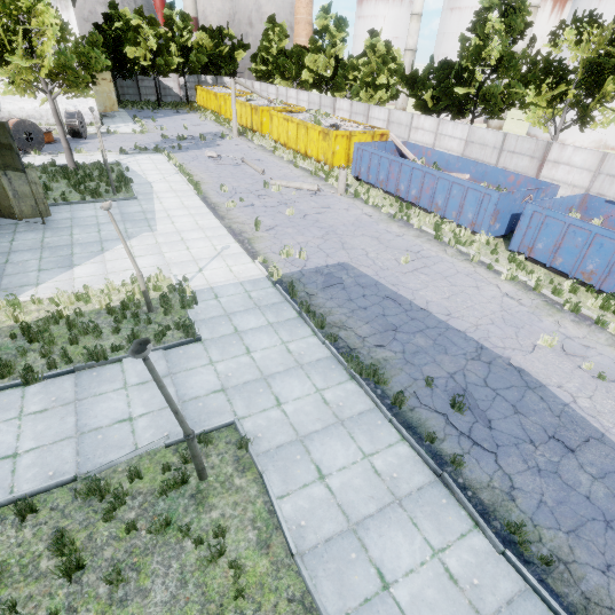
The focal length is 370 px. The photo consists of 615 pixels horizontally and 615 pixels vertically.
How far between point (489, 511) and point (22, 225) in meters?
19.5

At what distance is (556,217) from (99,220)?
19290 millimetres

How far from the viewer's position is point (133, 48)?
4681 centimetres

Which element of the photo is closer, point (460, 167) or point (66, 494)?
point (66, 494)

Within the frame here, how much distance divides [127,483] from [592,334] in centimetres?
1330

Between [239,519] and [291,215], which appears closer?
[239,519]

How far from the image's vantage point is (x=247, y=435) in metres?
7.58

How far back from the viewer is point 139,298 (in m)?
11.7

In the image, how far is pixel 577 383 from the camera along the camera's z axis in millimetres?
9367

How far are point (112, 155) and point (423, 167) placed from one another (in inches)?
866

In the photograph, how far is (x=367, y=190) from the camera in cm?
2261

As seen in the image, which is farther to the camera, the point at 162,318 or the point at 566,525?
the point at 162,318

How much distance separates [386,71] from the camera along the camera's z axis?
3418 cm

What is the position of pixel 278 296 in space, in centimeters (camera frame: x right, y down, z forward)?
(-93, -37, 1228)

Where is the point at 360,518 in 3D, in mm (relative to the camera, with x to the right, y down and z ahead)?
(926, 3673, 6239)

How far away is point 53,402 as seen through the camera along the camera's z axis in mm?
8094

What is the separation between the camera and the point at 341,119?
103 ft

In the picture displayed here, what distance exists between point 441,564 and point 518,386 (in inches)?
205

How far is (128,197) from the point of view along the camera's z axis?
1939 cm

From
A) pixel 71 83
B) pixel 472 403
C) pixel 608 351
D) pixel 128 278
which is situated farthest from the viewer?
pixel 71 83

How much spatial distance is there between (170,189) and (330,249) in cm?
1128

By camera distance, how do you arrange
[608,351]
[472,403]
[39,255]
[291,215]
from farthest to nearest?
[291,215]
[39,255]
[608,351]
[472,403]

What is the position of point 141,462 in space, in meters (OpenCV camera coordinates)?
(-3.16, 2.95, 6.98)
